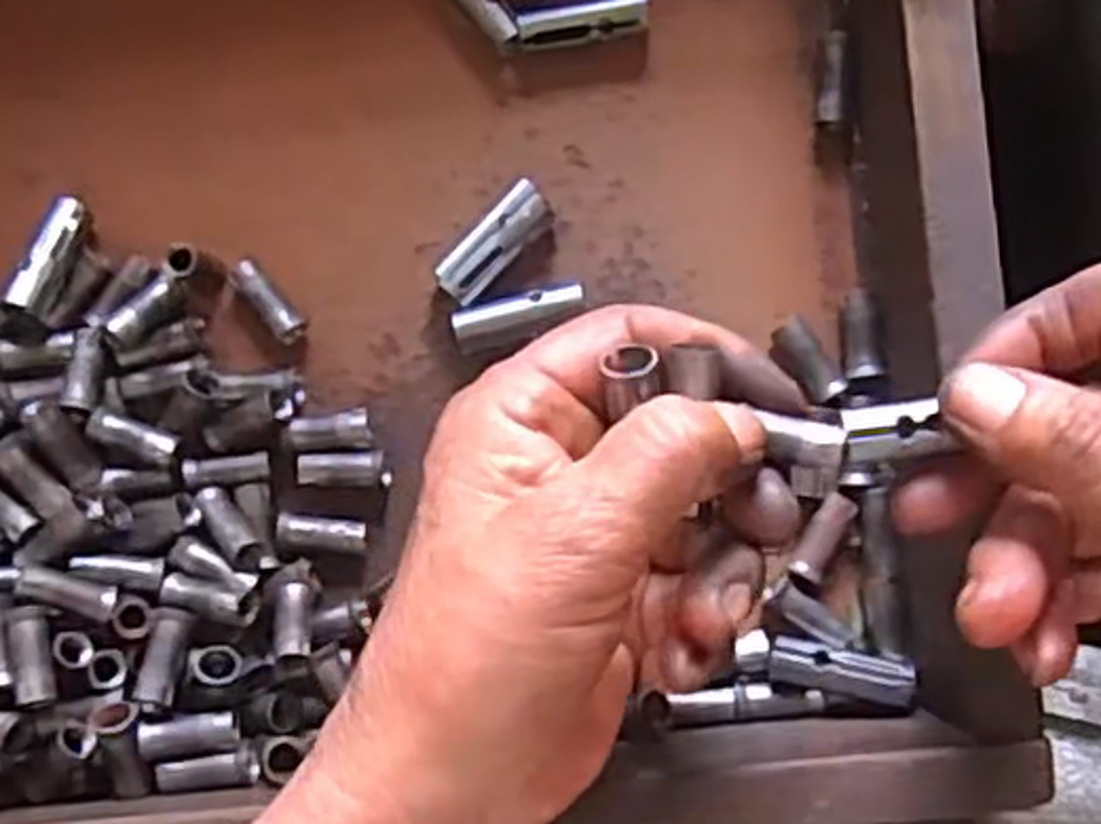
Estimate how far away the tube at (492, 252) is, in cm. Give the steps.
Endpoints: (542, 193), (442, 297)
Real size ≈ 4.1 cm
Size in the image = √((542 − 442)² + (297 − 193)²) = 144 px
Focal length ≈ 1260 px
Distance from the camera = focal length × real size / size in the image = 1260 × 4.1 / 144 = 35.9 cm
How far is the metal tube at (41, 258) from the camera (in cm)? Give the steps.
Endpoints: (81, 200), (19, 313)
Real size ≈ 3.6 cm
Size in the image = √((81 − 19)² + (313 − 200)²) = 129 px
Distance from the camera = focal length × real size / size in the image = 1260 × 3.6 / 129 = 35.2 cm
